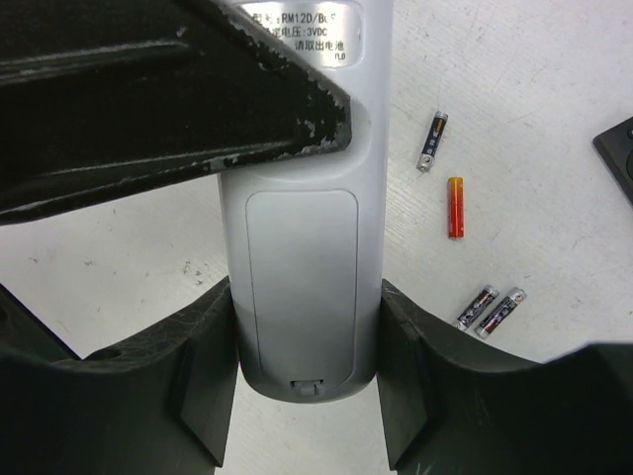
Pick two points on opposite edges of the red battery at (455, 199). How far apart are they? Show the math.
Physical size: about 4.4 cm
Endpoints: (455, 177), (455, 238)
Size in pixels = 238 - 177 = 61 px
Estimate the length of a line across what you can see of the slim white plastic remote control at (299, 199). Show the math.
Physical size: about 4.2 cm
Endpoints: (222, 196), (384, 203)
Size in pixels = sqrt((384 - 222)^2 + (203 - 196)^2) = 162 px
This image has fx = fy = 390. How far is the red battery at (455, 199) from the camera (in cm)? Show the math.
Distance from the camera = focal length * physical size / size in pixels = 390 * 4.4 / 61 = 28.1 cm
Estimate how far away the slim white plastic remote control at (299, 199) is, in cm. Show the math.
Distance from the camera = focal length * physical size / size in pixels = 390 * 4.2 / 162 = 10.1 cm
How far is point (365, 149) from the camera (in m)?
0.09
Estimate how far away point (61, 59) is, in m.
0.07
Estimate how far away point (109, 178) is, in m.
0.08
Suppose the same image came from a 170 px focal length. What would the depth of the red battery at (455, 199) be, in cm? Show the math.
Distance from the camera = focal length * physical size / size in pixels = 170 * 4.4 / 61 = 12.3 cm
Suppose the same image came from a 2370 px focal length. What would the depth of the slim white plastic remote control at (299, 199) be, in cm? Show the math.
Distance from the camera = focal length * physical size / size in pixels = 2370 * 4.2 / 162 = 61.4 cm
